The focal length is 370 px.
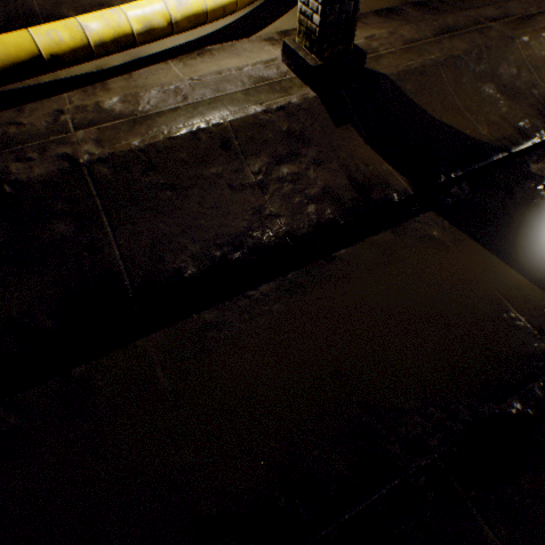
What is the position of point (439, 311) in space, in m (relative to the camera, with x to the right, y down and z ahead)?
(1.26, 0.29, 2.77)

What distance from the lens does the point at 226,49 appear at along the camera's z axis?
15.0 ft

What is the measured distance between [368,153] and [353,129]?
30 cm

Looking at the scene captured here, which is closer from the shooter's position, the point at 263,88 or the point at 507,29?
the point at 263,88

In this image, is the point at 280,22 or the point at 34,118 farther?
the point at 280,22

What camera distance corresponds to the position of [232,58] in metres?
4.38

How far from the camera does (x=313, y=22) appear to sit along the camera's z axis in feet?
10.4

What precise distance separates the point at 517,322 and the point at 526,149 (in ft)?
6.70

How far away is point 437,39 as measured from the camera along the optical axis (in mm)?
4106

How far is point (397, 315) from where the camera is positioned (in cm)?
274

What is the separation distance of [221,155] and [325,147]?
39.1 inches

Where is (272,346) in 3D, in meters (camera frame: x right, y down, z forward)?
(0.00, 0.51, 2.61)

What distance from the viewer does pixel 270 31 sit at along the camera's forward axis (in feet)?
16.9

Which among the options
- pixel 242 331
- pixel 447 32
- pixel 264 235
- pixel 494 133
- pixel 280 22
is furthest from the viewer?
pixel 280 22

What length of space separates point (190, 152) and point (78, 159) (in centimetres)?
89

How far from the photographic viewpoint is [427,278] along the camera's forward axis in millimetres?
2918

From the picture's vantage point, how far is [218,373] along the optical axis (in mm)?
2514

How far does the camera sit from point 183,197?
9.99ft

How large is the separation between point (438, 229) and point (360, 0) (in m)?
2.17

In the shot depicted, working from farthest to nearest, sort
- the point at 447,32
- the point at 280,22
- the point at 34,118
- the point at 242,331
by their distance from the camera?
1. the point at 280,22
2. the point at 447,32
3. the point at 34,118
4. the point at 242,331

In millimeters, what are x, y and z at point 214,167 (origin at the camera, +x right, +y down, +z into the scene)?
(-511, -926, 3149)

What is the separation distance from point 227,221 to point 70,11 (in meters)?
4.74

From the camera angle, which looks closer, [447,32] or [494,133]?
[494,133]
